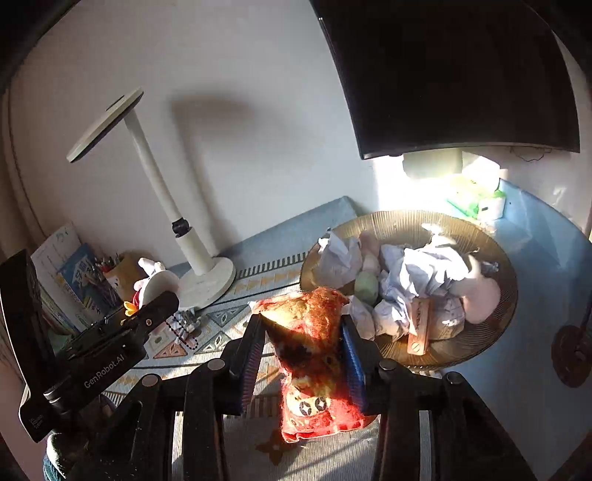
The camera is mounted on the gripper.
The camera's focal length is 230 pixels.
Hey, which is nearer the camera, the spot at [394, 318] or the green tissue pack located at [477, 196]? spot at [394, 318]
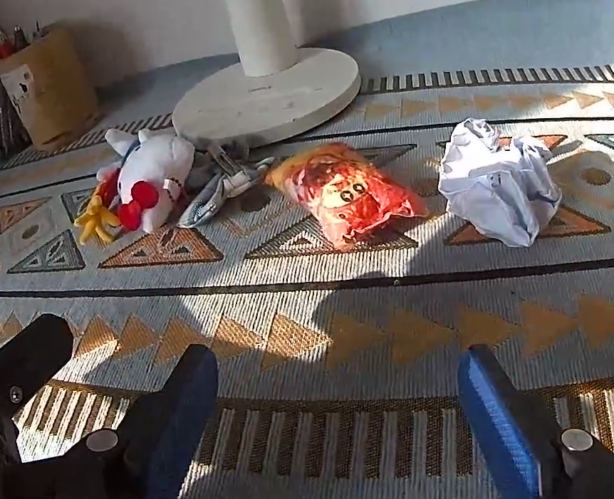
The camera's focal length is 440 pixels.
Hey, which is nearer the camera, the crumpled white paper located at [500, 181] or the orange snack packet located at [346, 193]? crumpled white paper
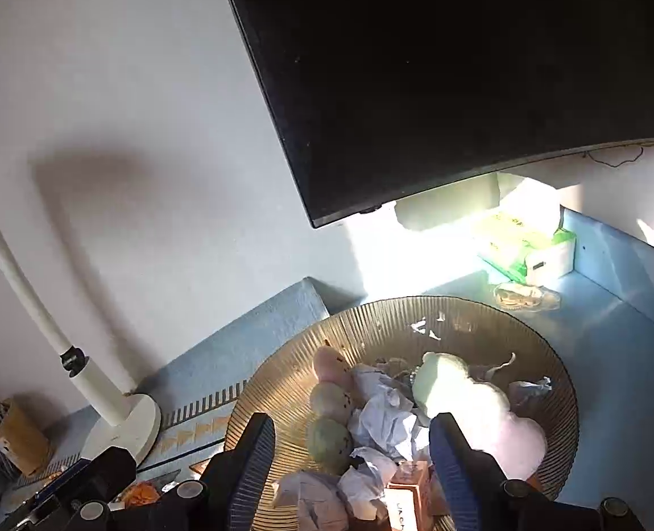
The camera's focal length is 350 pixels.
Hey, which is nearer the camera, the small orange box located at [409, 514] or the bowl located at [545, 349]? small orange box
